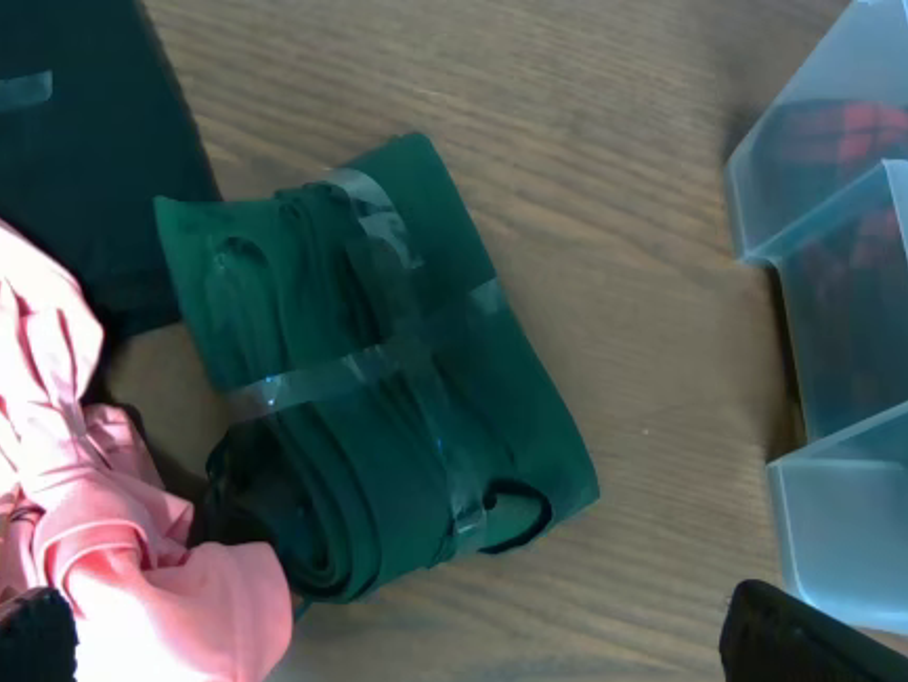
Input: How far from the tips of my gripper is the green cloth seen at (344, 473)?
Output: 138 millimeters.
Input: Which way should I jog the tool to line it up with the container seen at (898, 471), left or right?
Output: Right.
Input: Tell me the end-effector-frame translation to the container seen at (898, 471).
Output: Right: 181 millimeters, down: 61 millimeters and forward: 128 millimeters.
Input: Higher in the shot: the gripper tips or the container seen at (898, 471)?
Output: The container seen at (898, 471).
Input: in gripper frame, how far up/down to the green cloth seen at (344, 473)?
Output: Down: 59 millimeters.
